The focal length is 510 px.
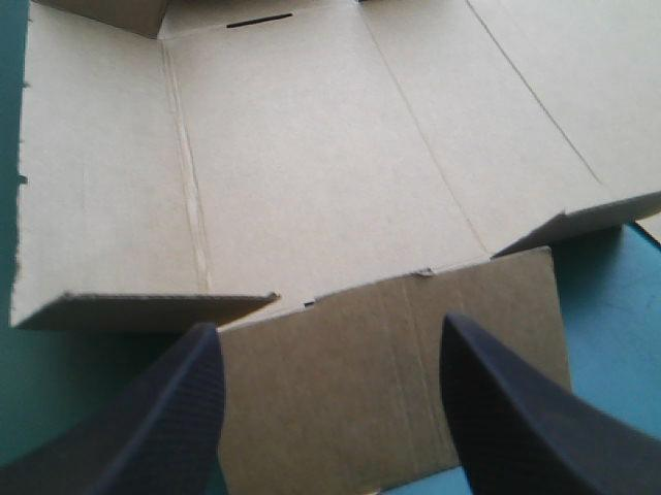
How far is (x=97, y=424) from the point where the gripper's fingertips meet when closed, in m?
0.056

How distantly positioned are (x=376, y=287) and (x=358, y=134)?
18.0 cm

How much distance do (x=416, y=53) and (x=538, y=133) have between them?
0.125m

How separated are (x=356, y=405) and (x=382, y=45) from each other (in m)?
0.317

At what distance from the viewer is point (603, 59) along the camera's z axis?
1.387 feet

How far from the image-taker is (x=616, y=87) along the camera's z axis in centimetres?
40.4

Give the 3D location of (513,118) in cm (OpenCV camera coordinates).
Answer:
(14.2, -7.9, 39.0)

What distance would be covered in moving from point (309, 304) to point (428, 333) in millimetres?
57

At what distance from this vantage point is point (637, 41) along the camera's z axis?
0.433 meters

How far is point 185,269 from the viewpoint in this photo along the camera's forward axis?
322mm

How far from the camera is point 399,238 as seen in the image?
33.6cm

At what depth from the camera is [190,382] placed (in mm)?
94

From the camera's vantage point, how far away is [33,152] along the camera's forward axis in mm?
307

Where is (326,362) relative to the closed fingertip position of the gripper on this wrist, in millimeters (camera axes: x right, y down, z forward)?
(-1, 32, 111)

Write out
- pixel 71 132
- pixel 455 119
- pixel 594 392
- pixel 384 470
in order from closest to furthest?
pixel 384 470 → pixel 594 392 → pixel 71 132 → pixel 455 119

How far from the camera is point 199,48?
0.447 m

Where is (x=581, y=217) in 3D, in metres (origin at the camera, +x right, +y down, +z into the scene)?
(0.126, -0.003, 0.253)

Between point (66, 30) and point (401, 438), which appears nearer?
point (401, 438)

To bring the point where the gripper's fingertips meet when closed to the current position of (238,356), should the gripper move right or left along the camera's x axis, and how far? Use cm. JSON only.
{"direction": "left", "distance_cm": 4.1}

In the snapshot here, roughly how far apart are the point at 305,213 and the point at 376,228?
0.050m

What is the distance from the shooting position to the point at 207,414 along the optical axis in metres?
0.103

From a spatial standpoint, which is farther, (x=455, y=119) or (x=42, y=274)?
(x=455, y=119)

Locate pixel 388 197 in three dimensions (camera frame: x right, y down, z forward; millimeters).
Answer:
(43, -17, 354)

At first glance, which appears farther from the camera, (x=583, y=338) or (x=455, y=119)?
(x=455, y=119)

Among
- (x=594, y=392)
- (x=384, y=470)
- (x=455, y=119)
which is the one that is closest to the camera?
(x=384, y=470)

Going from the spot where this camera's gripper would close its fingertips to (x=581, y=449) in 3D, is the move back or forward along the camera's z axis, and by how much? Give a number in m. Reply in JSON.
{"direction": "back", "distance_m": 0.054}

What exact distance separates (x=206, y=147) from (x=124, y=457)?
33.4 cm
